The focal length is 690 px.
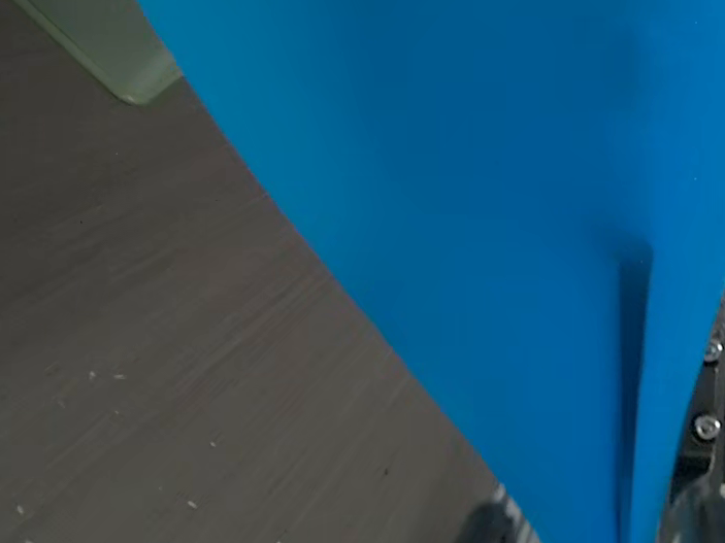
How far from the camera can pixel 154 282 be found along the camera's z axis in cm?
64.4

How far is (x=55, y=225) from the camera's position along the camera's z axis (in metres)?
0.611

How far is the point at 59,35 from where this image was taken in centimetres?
68.0

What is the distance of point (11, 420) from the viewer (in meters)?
0.538

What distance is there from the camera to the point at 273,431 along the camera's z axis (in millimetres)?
656

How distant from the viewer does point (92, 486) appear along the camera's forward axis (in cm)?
55.2

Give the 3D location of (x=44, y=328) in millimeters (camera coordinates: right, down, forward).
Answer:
(-201, 29, 576)

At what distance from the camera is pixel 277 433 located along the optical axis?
2.159 feet

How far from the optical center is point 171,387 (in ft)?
2.018

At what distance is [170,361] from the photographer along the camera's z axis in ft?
2.047
